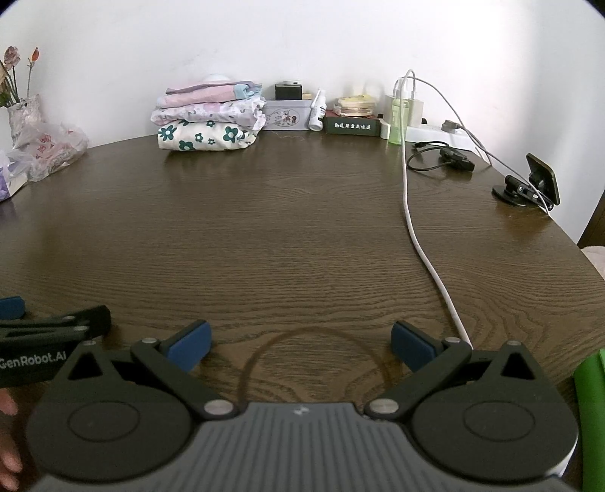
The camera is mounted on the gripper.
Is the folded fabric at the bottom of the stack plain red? No, it's white with a dark green floral print.
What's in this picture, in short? A gripper over a dark wooden table with folded fabrics, small boxes and cables towards the back.
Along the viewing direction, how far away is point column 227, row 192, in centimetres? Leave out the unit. 31.5
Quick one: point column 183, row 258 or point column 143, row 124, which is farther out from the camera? point column 143, row 124
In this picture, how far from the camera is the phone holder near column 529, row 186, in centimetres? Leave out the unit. 31.7
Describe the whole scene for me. A gripper with two dark jaws and blue pads reaches over a mostly clear dark wood table. Folded fabrics, small boxes and other items line the back by a white wall, with flowers and a plastic bag at the left. A white cable runs across the right half towards the gripper, and a black stand sits near the right edge.
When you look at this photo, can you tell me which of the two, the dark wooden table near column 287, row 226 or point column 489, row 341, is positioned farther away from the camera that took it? dark wooden table near column 287, row 226
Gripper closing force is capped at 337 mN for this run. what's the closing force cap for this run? The cap is 337 mN.
